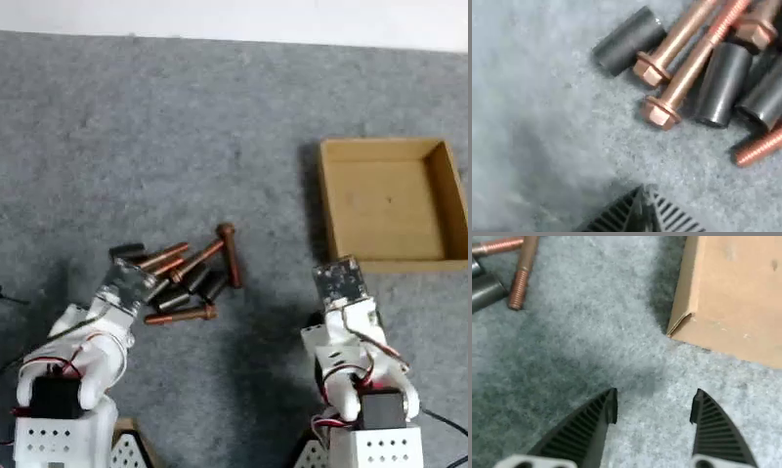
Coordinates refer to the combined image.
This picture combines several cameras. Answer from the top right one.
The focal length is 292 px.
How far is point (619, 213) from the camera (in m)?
0.11
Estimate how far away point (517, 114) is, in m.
0.16
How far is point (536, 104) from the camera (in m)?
0.16
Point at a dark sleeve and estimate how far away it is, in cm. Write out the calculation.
Pixel: (724, 83)
Opposite edges: (707, 123), (737, 45)
Size in pixels = √((737 - 707)² + (123 - 45)²) = 84 px
Actual size ≈ 3.4 cm
Distance = focal length × actual size / size in pixels = 292 × 3.4 / 84 = 11.8 cm
